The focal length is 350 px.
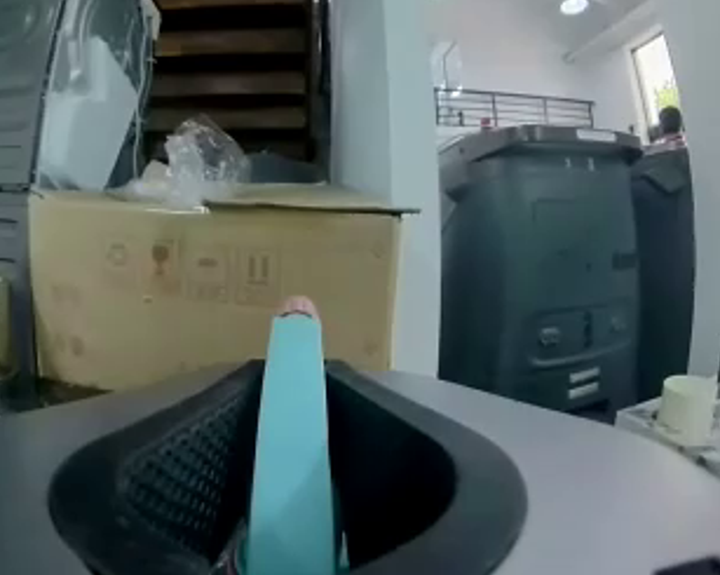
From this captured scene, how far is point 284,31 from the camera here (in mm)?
1601

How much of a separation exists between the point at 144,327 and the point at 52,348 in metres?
0.179

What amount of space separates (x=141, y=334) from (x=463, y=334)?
2.480 ft

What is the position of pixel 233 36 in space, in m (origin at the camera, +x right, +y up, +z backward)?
(-0.698, 1.382, -1.559)

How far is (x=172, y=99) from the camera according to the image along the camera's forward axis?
6.058 feet

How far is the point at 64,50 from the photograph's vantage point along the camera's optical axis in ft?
1.862

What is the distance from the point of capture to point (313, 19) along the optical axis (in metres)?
1.485

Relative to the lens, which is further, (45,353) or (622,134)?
(622,134)

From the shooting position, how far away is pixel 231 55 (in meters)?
1.635

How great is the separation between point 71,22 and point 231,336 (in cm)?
92.6

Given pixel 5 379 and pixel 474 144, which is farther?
pixel 474 144

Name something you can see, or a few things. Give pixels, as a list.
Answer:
- spray bottle (284, 501)

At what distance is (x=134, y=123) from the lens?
0.924m

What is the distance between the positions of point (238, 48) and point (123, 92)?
3.508ft

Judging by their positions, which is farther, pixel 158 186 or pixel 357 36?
pixel 357 36

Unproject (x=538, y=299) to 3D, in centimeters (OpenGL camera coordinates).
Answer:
(41.5, -4.1, -82.1)

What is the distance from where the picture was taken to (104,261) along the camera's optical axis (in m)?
0.392

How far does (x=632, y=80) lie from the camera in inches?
81.27
